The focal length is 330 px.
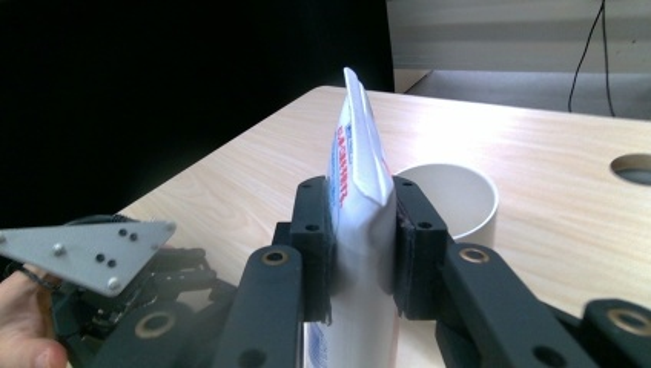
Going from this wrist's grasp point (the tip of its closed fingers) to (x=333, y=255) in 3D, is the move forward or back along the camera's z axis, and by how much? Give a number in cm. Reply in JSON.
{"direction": "back", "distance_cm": 3.1}

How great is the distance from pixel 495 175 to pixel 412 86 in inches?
71.30

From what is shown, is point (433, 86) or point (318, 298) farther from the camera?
point (433, 86)

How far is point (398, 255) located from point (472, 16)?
5.125 ft

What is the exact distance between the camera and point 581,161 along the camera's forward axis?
1.094 ft

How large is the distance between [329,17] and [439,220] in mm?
1301

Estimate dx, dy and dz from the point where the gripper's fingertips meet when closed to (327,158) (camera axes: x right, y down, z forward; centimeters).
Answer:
(-0.5, -4.2, 36.4)

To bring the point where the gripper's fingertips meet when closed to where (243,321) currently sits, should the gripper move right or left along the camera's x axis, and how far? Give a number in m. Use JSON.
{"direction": "left", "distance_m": 0.022}

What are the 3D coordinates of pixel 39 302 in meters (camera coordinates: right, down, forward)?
(-0.180, 0.075, 0.209)

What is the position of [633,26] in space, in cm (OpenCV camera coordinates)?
(98.7, -50.2, 106.6)

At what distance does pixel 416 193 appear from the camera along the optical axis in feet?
0.302

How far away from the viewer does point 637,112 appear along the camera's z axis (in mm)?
1244

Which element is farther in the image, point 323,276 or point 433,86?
point 433,86

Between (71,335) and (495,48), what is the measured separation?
158.6 cm

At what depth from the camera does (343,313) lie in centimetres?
8.3

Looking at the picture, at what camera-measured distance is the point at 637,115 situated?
124.8 centimetres

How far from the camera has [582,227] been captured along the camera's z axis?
0.904 feet

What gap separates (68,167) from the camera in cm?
83.0

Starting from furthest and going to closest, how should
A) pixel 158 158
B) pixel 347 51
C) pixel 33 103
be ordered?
pixel 347 51, pixel 158 158, pixel 33 103

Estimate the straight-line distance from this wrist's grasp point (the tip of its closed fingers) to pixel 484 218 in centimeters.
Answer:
15.2

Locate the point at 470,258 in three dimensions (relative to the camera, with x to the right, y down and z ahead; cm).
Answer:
(3.1, 1.6, 7.1)

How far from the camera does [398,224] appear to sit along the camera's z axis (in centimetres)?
8.0

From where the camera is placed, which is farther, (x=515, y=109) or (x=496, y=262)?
(x=515, y=109)

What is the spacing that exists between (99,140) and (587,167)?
99.9 cm

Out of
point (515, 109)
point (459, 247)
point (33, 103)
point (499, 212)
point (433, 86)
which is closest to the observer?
point (459, 247)

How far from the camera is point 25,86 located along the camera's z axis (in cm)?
73.0

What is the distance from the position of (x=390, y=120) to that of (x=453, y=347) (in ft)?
1.548
